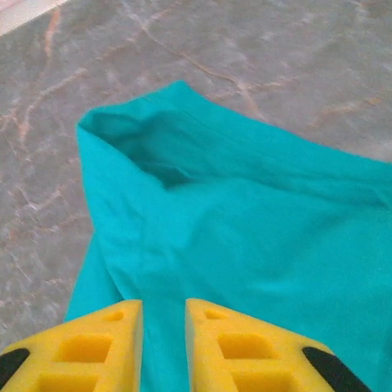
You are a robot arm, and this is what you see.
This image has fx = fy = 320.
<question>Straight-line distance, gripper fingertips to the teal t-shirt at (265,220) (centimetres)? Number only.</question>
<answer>9.7</answer>
